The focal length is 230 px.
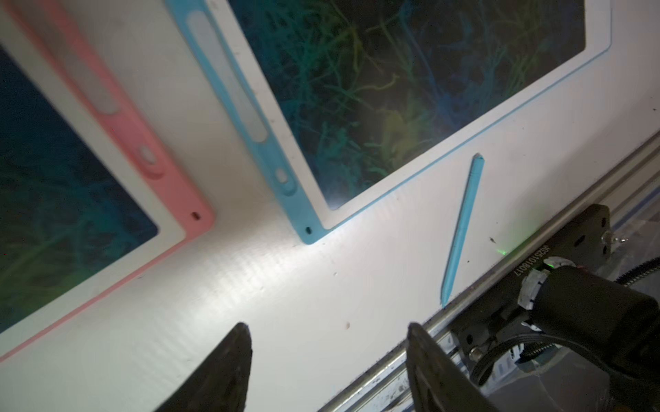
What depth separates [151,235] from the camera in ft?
0.386

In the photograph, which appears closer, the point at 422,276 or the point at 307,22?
the point at 307,22

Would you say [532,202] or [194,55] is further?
[532,202]

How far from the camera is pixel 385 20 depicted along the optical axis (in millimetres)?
126

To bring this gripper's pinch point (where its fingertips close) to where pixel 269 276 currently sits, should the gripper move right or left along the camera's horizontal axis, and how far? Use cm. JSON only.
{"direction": "left", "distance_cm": 3.7}

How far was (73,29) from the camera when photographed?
0.303 feet

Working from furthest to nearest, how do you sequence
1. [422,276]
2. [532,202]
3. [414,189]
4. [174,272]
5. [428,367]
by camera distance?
[532,202] > [422,276] > [414,189] > [174,272] > [428,367]

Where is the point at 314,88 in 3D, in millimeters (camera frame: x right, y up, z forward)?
(-8, 58, 123)

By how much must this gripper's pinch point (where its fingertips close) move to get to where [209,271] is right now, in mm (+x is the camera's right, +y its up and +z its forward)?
(-68, 15, 37)

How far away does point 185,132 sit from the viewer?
113 mm

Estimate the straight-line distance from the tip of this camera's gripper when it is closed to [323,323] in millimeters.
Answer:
77

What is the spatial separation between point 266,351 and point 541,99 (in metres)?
0.268

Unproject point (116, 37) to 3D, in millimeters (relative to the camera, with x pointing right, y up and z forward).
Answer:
(-90, 66, 97)

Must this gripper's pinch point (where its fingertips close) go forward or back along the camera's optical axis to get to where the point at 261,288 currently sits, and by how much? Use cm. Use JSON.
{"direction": "forward", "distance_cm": 4.9}

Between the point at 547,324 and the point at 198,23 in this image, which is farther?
the point at 547,324

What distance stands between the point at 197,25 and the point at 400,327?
226 mm

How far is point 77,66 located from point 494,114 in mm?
234

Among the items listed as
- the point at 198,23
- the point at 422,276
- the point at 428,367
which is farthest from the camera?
the point at 422,276

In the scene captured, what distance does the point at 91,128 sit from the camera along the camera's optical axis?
10.1cm

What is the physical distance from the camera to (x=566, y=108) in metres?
0.189

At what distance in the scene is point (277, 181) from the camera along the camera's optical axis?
0.131 m

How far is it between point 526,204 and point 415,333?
0.188m

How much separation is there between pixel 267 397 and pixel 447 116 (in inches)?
8.76

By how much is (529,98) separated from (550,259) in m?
0.139

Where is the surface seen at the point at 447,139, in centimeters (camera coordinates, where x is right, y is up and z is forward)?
(8.1, 4.1, 15.8)

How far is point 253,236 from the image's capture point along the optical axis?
0.444ft

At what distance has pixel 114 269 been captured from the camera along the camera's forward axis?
0.381 feet
